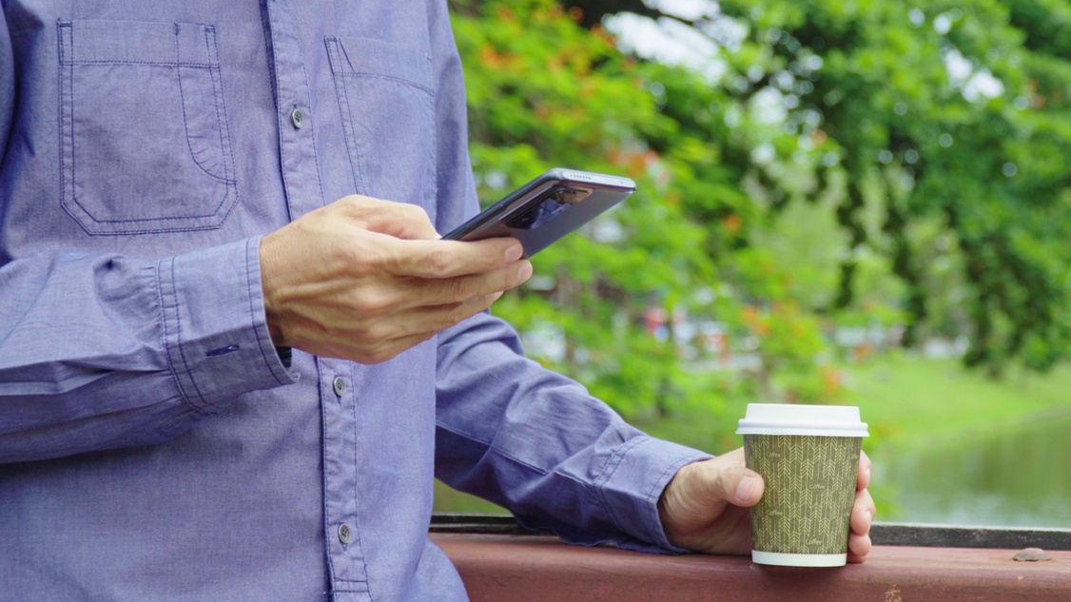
What's the range from the camera to the smartphone (cm)? A rough figure will do.
The smartphone sits 98cm from the camera.
Which is closest to the camera between pixel x=352, y=285 and the paper coffee cup?
Of pixel x=352, y=285 and the paper coffee cup, nearest the camera position is pixel x=352, y=285.
How far off is the white plastic lid from whoever took this picture (cm)? A rough figure will do.
The estimated depth of the white plastic lid from the camera is 112cm.
Camera-to-pixel x=289, y=300 range (cm)? A rough figure will do.
The distance between the lens and pixel x=289, y=300 is 99cm.
What's the distance between the paper coffee cup at x=803, y=481 and the white plastic lid at x=803, y=420 (cm)? A rough figure will do.
The straight-line distance between the paper coffee cup at x=803, y=481 and the white plastic lid at x=803, y=420 is 4cm.
Give the 3D distance separating the smartphone at x=547, y=208 and pixel x=352, y=285. (in cm) A rough figure will do.
The 3D distance between the smartphone at x=547, y=208 and pixel x=352, y=285 comes to 12cm.
